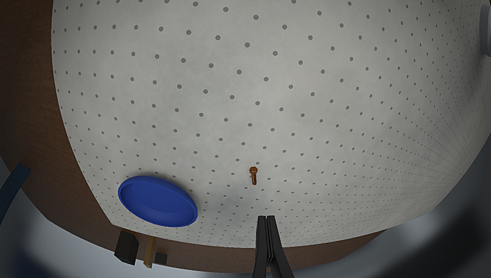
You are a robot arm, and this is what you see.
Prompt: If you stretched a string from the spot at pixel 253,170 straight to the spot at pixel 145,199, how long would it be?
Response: ~13.1 centimeters.

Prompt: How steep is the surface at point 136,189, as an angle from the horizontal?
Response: ~0 degrees.

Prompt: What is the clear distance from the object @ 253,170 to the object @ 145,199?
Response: ~6.0 centimeters.

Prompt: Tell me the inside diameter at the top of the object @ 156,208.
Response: ~8.3 centimeters.

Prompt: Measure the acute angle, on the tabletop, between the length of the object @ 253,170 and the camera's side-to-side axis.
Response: ~85 degrees.

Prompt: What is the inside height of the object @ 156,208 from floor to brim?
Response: ~1.4 centimeters.

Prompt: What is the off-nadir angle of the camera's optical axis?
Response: ~37 degrees.

